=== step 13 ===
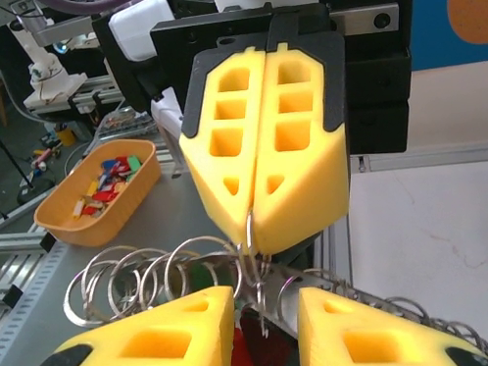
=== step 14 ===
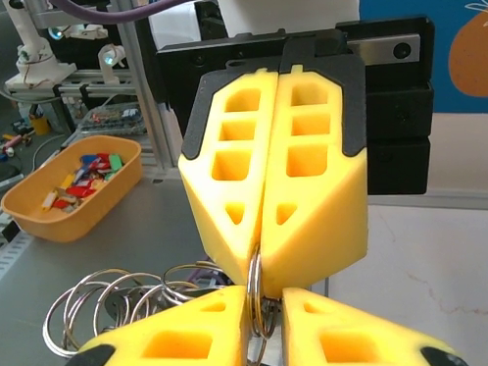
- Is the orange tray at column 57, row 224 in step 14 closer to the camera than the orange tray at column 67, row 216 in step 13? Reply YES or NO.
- YES
